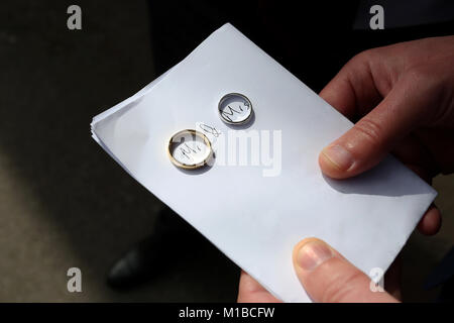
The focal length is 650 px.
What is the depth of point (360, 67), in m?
0.35
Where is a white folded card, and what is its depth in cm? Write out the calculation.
Position in the image: (261, 167)
Opposite edges: (137, 94), (401, 245)
Apparent span = sqrt((401 - 137)^2 + (245 - 94)^2) = 304 px
True span ≈ 14.5 cm
Distance from the camera = focal length * true span / apparent span = 650 * 14.5 / 304 = 31.0 cm
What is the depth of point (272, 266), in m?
0.30
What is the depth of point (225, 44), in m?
0.33
